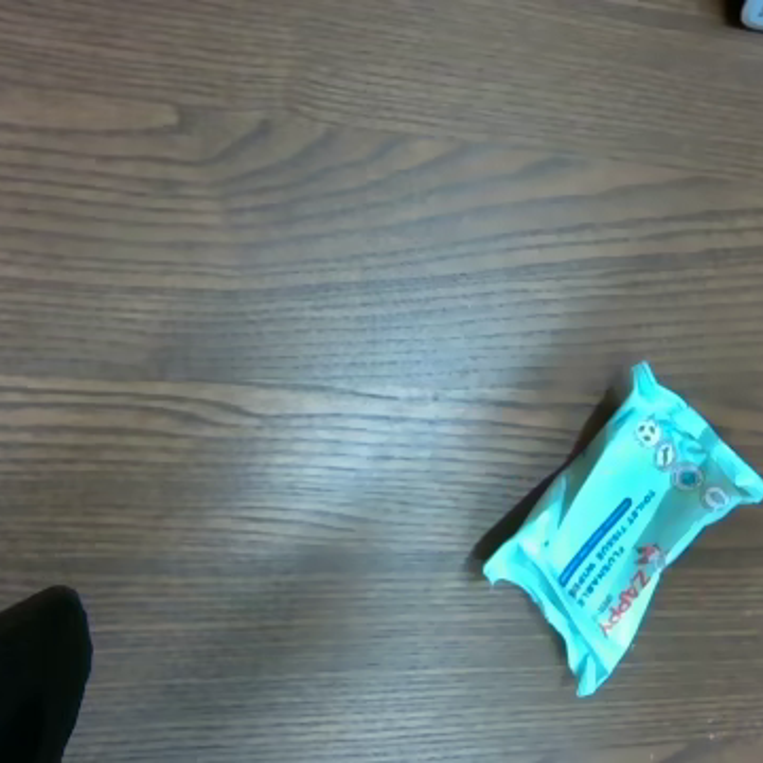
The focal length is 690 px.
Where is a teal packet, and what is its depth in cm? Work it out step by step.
Position in the image: (658, 477)
Opposite edges: (543, 611), (707, 423)
Span in the image = sqrt((707 - 543)**2 + (611 - 423)**2) = 249 px
True span ~ 11.0 cm
Depth = focal length * true span / span in the image = 690 * 11.0 / 249 = 30.5 cm
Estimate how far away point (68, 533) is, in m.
0.269
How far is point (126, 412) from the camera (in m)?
0.279
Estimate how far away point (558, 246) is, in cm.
33.5
